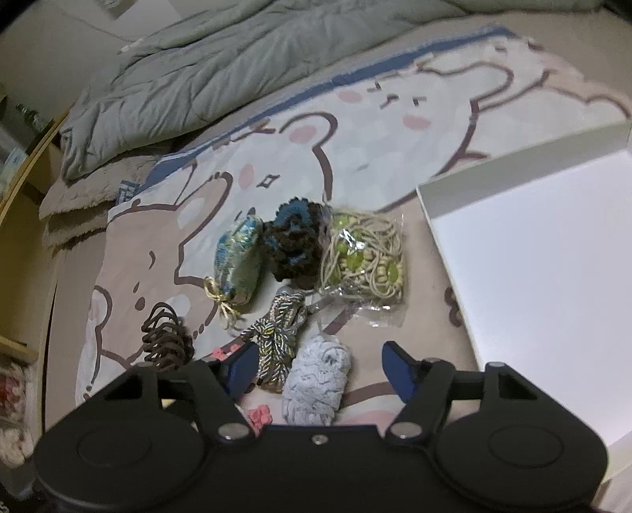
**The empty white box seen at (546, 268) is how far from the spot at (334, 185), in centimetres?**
Somewhere around 25.2 centimetres.

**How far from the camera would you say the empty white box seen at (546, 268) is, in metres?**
Its depth is about 0.204 metres.

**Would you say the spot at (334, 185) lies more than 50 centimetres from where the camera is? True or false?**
false

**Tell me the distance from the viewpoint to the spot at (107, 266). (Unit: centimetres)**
Roughly 47.7 centimetres from the viewpoint.

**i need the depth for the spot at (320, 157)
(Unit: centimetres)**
Estimated at 37.7 centimetres.

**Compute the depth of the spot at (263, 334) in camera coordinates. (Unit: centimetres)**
I'd say 24.1 centimetres.

